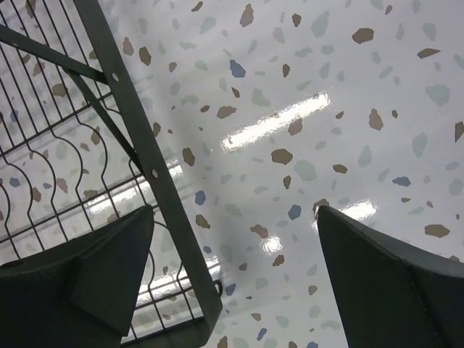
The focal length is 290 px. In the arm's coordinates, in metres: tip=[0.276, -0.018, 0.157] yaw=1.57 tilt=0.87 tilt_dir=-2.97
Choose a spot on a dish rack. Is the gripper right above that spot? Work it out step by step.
Dish rack: at (83, 162)
Spot straight below the gripper: (265, 193)
Gap right in the image: about -0.211 m
Gap up in the image: about 0.033 m
Image right, in the arm's axes = (cos(yaw), sin(yaw)) = (cos(1.57), sin(1.57)) = (0.001, 1.000)
Image up, in the arm's axes = (-sin(yaw), cos(yaw)) = (-1.000, 0.001)
Move = gap right * image right + gap up * image up = -0.211 * (0.001, 1.000) + 0.033 * (-1.000, 0.001) = (-0.033, -0.211) m
New position = tip + move = (0.276, -0.018) + (-0.033, -0.211) = (0.243, -0.229) m
Length of the move = sqrt((-0.033)^2 + (-0.211)^2) = 0.214 m
Lined up (within 0.02 m)? 0.214 >= 0.02, so no
